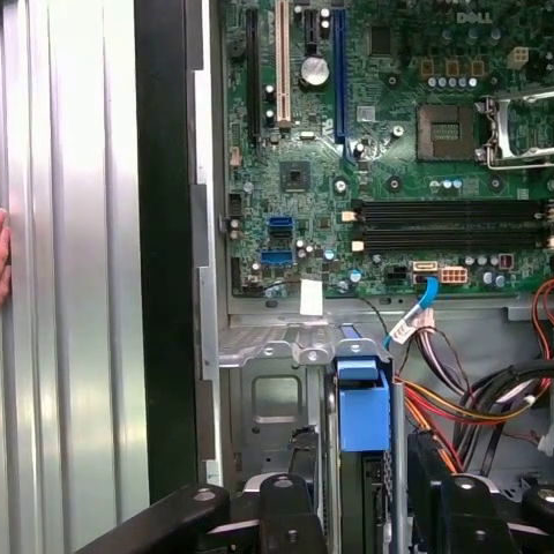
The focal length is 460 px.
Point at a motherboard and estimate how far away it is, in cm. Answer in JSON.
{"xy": [387, 167], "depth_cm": 33.0}
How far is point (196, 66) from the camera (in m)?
0.17
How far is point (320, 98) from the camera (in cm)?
32.6
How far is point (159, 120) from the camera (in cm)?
17.0
